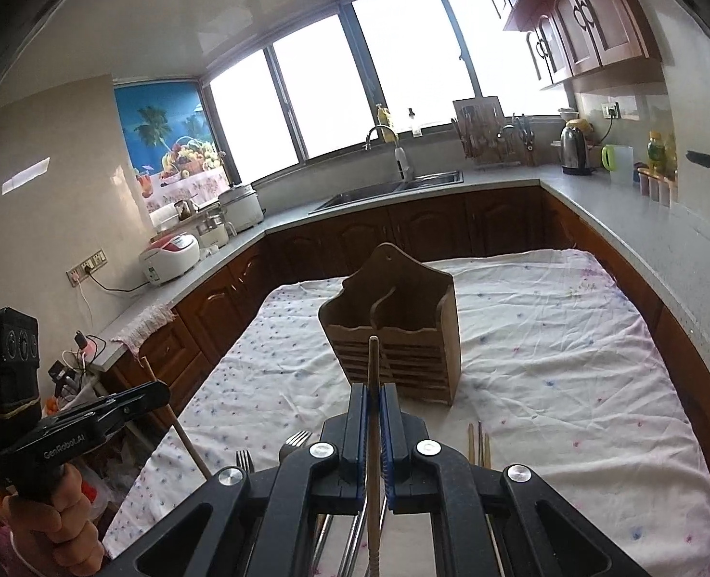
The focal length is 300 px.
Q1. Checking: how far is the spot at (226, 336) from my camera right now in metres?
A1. 1.293

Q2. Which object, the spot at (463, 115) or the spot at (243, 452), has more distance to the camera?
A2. spot at (463, 115)

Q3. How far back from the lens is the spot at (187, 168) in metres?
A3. 1.851

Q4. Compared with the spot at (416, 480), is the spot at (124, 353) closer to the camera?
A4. Nope.

